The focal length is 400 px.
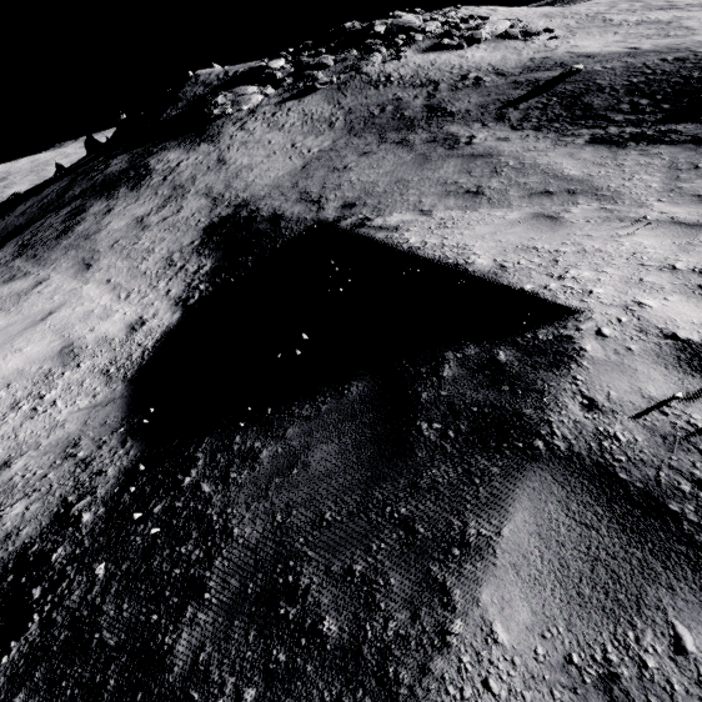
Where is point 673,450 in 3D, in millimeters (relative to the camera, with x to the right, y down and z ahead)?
(1576, 486, 1900)

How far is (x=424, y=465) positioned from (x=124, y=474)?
330 centimetres

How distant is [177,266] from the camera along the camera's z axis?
941 centimetres

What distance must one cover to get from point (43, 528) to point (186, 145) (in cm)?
1817

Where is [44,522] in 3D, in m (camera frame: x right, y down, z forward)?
(-2.82, 1.59, 3.72)

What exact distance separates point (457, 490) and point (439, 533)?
10.6 inches

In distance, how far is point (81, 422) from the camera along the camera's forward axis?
5453mm

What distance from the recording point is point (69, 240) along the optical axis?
1186 centimetres

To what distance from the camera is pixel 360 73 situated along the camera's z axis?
19.2 m

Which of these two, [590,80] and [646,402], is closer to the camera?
[646,402]

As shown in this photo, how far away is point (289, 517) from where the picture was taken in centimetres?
253

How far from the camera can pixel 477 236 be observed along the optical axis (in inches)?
209

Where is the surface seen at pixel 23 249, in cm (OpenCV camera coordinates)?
(-969, -300, 1215)

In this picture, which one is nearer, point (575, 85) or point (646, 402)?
point (646, 402)

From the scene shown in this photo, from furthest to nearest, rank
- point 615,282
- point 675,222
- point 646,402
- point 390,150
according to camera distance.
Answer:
point 390,150 → point 675,222 → point 615,282 → point 646,402

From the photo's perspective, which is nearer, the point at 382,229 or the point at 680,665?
the point at 680,665

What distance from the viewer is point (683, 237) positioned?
13.1 feet

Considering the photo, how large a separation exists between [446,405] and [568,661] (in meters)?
1.56

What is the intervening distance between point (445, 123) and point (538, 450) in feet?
43.0

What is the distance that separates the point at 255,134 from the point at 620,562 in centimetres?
1859

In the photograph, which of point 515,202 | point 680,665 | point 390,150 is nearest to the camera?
point 680,665

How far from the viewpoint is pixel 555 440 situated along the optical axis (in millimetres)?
2126

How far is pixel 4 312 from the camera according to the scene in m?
8.69
